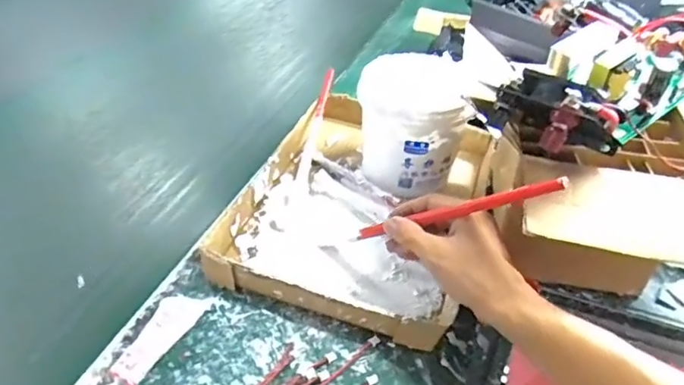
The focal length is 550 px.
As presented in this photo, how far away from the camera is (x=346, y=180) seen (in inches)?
24.30

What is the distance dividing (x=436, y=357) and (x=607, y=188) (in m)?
0.195

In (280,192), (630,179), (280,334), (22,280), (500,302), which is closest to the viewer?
(500,302)

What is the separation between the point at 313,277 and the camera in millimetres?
530

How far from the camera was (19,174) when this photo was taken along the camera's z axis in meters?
1.611

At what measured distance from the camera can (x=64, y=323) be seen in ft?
5.591

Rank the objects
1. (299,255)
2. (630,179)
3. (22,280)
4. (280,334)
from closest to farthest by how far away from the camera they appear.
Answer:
1. (630,179)
2. (280,334)
3. (299,255)
4. (22,280)

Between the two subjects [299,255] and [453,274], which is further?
[299,255]

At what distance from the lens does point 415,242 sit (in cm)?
43.3

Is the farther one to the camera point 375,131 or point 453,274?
point 375,131

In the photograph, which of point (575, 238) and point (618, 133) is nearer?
point (575, 238)

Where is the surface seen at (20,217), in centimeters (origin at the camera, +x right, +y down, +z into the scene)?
(-94.1, 7.4, 160.3)

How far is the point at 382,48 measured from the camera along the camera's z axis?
0.936 metres

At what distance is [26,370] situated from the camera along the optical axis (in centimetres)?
163.4

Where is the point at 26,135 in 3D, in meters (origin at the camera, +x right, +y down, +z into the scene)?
(-0.939, -0.171, 1.630)

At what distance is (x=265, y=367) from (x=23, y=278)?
4.887 ft

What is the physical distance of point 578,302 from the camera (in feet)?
1.699

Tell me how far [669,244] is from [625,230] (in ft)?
0.098

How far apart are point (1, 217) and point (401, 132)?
1.455 meters

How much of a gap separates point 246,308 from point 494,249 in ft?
0.744

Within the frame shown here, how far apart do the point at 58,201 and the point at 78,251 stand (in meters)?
0.174

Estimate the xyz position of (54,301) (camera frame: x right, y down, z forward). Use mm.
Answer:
(-895, 339, 1705)

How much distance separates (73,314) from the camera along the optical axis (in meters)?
1.720
